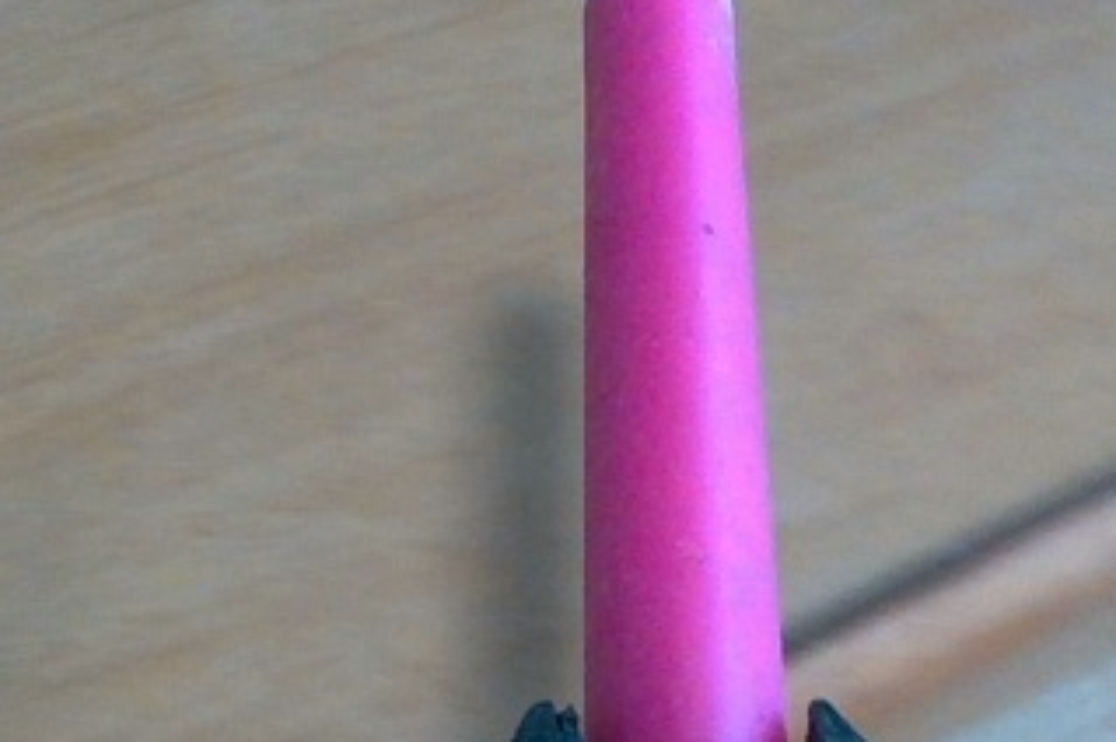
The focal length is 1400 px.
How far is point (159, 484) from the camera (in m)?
0.203
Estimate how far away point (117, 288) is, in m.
0.229
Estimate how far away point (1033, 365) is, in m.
0.218
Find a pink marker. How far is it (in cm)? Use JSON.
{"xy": [683, 579], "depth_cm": 11.2}
